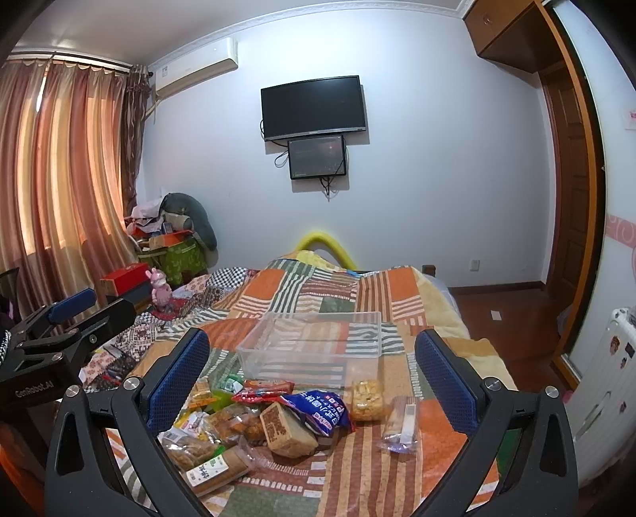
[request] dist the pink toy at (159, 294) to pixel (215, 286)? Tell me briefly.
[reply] Close to 31.9 centimetres.
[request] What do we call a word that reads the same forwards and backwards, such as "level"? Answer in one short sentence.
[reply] Such a word is called a palindrome.
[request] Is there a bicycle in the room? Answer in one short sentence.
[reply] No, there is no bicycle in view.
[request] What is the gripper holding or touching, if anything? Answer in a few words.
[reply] Nothing
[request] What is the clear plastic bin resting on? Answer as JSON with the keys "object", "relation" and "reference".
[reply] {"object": "clear plastic bin", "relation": "on", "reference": "bed"}
